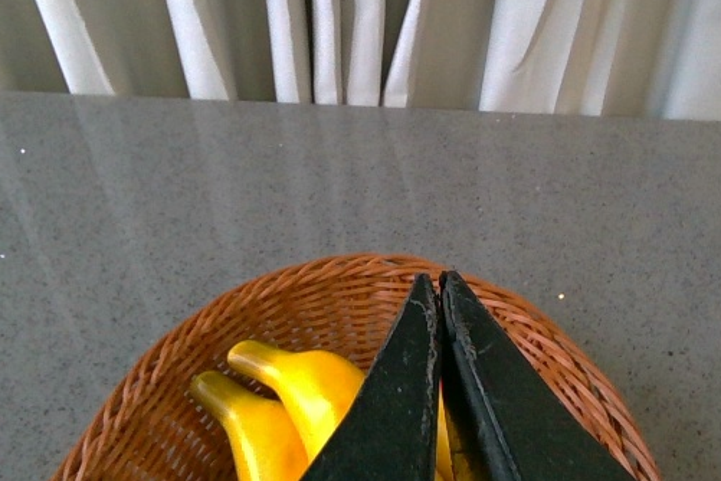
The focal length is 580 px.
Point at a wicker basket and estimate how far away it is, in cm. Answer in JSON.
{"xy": [147, 445], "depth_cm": 25.8}
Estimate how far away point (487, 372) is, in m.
0.073
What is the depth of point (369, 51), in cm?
55.2
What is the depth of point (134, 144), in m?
0.540
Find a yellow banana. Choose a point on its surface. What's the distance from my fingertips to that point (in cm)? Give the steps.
Where the fingertips would meet: pixel (436, 289), depth: about 10.0 cm
Yellow banana: pixel (271, 460), depth: about 24.4 cm
Ahead = object depth - fingertip depth = 24.4 - 10.0 = 14.4 cm
Right of the fingertips: about -5.9 cm
Down from the fingertips: about 10.6 cm
Total distance = sqrt(ahead^2 + right^2 + down^2) = sqrt(14.4^2 + (-5.9)^2 + 10.6^2) = 18.8 cm
